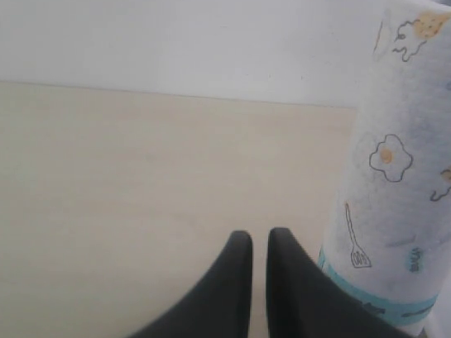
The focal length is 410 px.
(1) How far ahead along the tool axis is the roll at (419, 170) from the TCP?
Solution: ~88 mm
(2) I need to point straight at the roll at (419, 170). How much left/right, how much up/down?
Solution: right by 77 mm, up by 0 mm
